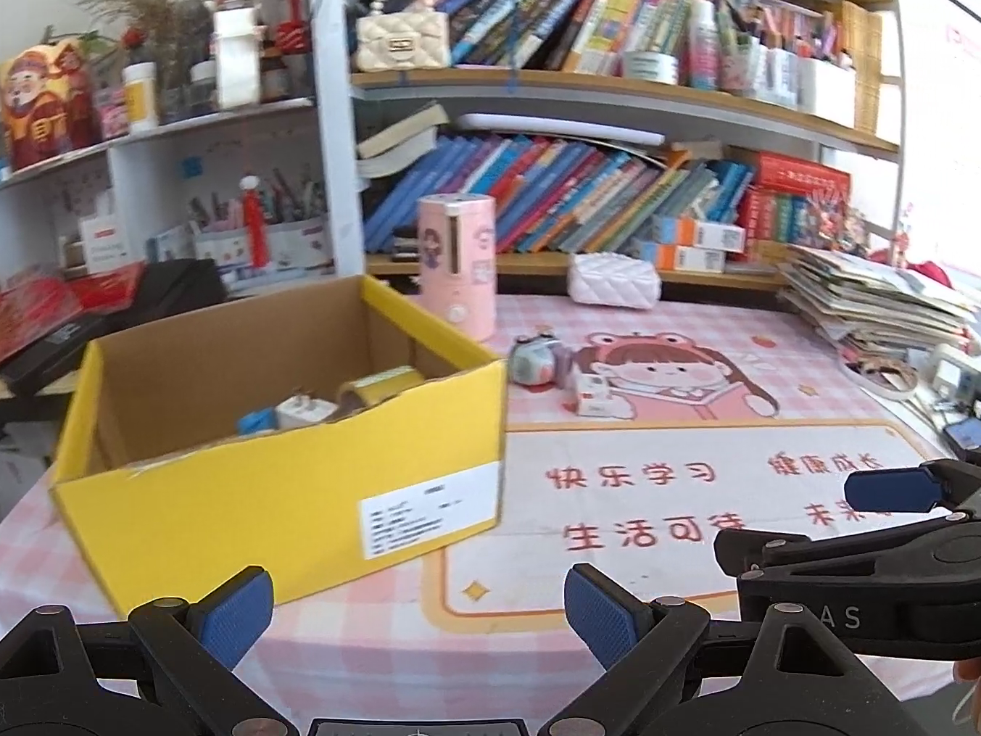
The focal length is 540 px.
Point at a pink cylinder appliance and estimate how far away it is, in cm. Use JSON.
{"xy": [456, 225], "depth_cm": 52.3}
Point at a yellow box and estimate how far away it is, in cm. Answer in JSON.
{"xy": [166, 499], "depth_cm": 23.1}
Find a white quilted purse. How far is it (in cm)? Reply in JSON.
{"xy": [408, 38], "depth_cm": 57.4}
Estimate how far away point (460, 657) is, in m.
0.27
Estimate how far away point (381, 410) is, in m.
0.26
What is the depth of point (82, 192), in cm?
96.8
